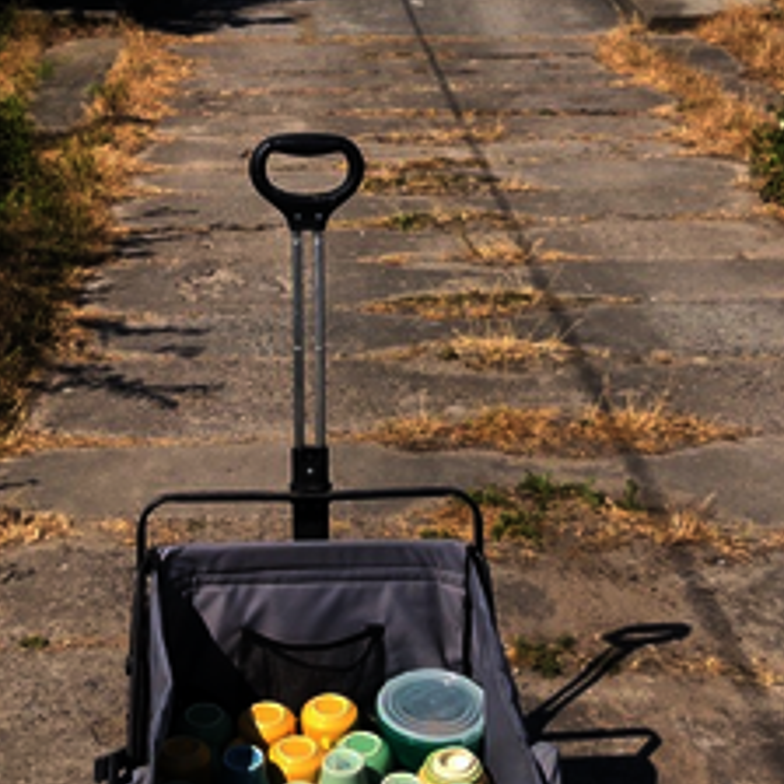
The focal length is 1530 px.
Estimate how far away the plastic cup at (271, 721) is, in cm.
255.9
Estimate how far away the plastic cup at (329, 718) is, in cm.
254.1
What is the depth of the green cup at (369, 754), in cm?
246.5
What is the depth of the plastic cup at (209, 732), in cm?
252.0
